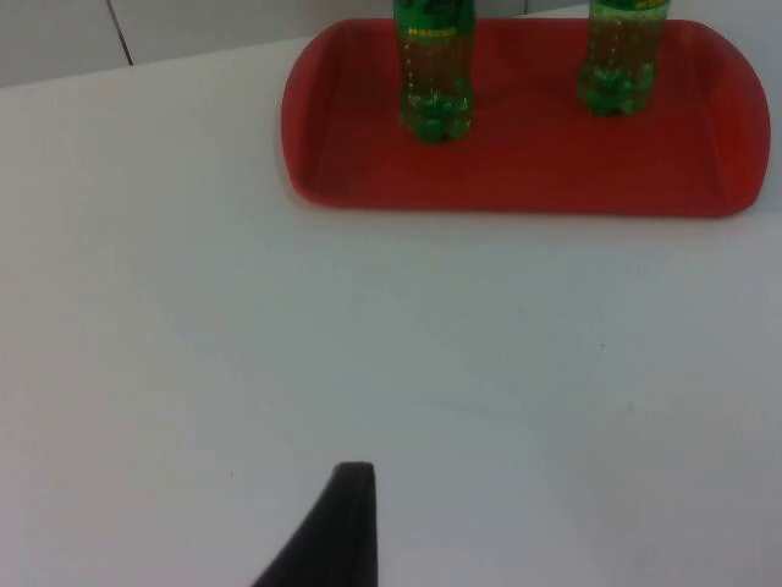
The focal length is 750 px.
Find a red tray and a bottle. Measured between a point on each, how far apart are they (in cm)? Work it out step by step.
Red tray: pixel (688, 158), depth ~ 59.5 cm
Bottle: pixel (435, 29), depth ~ 53.7 cm
Difference in the image plane ~ 21.8 cm
Depth difference = 59.5 - 53.7 = 5.8 cm
Straight-line distance = sqrt(difference in the image plane**2 + depth difference**2) = sqrt(21.8**2 + 5.8**2) = 22.6 cm
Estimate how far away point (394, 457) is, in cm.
44.3
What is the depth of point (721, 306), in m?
0.506
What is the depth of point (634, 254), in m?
0.538
